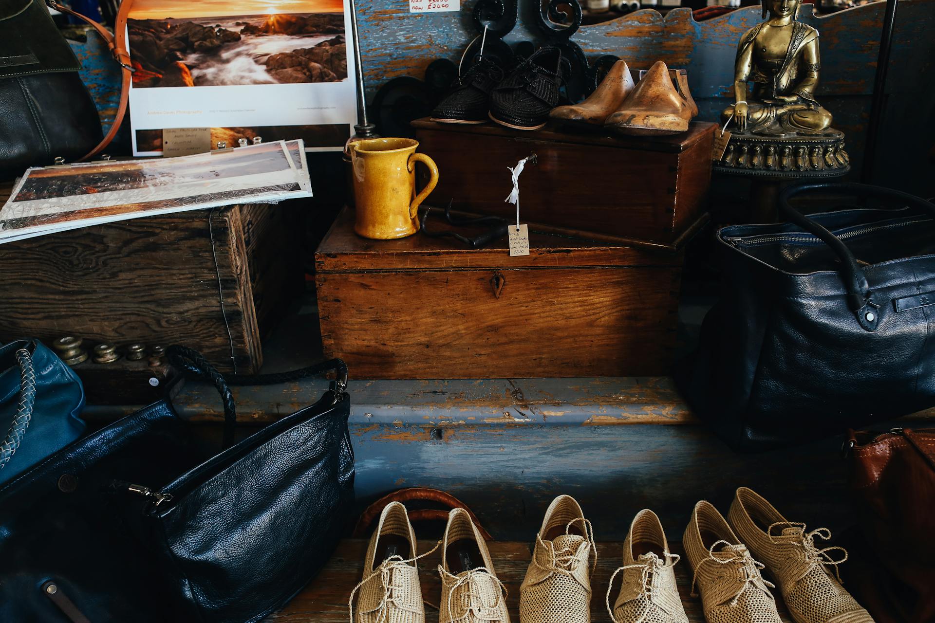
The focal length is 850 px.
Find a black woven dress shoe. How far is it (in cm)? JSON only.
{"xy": [530, 91], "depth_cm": 123.8}
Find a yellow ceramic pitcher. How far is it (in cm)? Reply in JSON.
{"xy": [388, 187], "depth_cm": 121.5}
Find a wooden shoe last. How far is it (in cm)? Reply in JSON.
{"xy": [654, 106], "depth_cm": 115.2}
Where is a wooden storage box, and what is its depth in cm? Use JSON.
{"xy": [495, 306], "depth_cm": 121.4}
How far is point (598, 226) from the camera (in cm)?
121.9
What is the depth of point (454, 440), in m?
1.24
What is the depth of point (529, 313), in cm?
122.0
